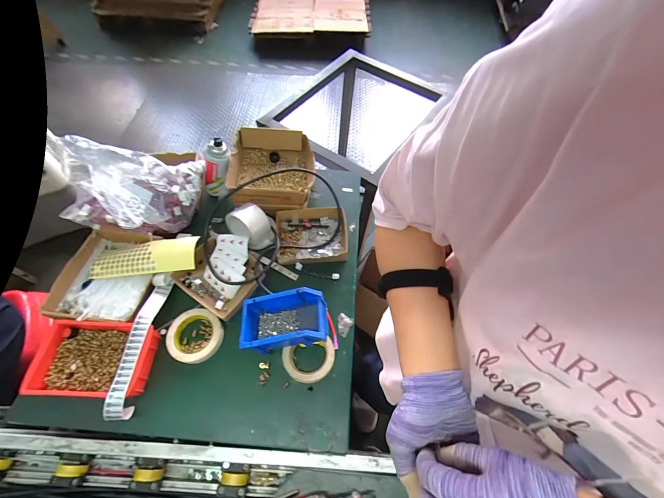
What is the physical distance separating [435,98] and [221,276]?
1.22m

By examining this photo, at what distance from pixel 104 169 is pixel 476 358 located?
0.84 metres

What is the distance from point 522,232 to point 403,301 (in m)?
0.17

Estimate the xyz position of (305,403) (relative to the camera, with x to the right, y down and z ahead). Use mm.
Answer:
(-52, 305, 575)

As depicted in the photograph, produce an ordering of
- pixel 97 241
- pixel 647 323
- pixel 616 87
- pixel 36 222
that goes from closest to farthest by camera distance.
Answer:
pixel 616 87 → pixel 647 323 → pixel 97 241 → pixel 36 222

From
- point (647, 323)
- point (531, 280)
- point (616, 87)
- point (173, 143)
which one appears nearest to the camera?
point (616, 87)

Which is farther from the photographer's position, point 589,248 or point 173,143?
point 173,143

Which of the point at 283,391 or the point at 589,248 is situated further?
the point at 283,391

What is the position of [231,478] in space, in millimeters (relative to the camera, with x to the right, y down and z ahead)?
(-184, 421, 534)

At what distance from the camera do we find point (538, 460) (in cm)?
32.4

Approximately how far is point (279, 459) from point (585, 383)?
1.705ft

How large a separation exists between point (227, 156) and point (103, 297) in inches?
16.94

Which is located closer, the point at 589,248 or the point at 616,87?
the point at 616,87

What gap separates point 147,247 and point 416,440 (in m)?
0.68

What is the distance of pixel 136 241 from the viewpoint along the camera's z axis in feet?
2.39

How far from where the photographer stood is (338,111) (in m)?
2.54

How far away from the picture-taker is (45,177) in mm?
1436

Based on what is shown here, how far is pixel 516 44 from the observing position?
0.18 m

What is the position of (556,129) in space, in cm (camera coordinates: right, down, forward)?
(12.4, -6.6, 16.1)

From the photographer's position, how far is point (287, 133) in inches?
32.38

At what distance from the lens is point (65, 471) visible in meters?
0.54

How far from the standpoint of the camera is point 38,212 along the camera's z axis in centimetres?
150.7

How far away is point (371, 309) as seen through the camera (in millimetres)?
1246
